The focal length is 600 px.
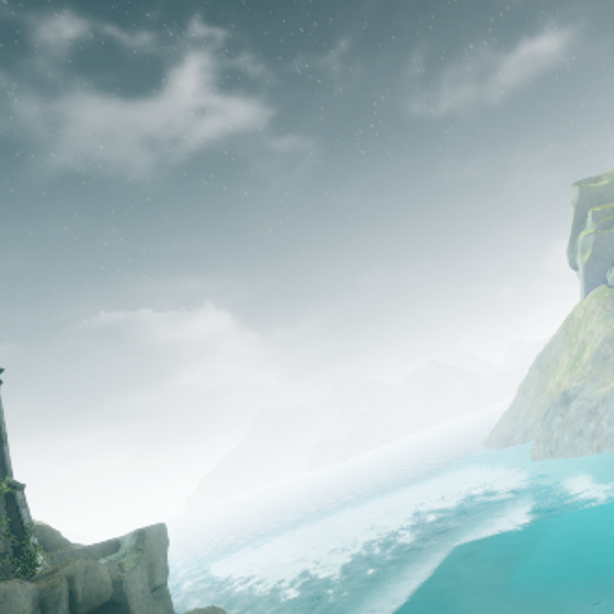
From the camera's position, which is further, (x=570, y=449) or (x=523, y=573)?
(x=570, y=449)

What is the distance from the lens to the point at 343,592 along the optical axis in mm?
63345

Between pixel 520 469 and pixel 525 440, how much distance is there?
13.3ft

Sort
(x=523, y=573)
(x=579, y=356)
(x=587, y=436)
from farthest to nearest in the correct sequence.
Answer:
1. (x=579, y=356)
2. (x=587, y=436)
3. (x=523, y=573)

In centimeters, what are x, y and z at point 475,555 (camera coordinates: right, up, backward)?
(1222, -1736, -4266)

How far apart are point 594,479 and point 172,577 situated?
65074 mm

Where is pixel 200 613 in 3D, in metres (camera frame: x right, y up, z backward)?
(-4.53, -13.78, -29.71)

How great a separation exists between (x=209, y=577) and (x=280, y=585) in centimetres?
1524

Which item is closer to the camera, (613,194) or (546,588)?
(546,588)

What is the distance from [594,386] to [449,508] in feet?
82.4

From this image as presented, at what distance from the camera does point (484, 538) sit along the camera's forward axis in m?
46.0

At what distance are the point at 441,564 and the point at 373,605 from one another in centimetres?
700

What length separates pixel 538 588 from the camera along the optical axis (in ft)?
99.7

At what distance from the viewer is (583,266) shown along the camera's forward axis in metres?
64.8

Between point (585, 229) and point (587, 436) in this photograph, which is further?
point (585, 229)

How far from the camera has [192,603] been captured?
259 feet

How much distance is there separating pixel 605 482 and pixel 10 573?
29.8 meters

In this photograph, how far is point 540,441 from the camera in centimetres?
4412

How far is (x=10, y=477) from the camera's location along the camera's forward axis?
29463mm

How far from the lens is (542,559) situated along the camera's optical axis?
31939 mm

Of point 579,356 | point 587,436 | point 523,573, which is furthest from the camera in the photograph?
point 579,356

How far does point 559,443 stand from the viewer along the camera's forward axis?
136 feet

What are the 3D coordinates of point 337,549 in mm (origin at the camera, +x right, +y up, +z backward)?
(4107, -26764, -69704)
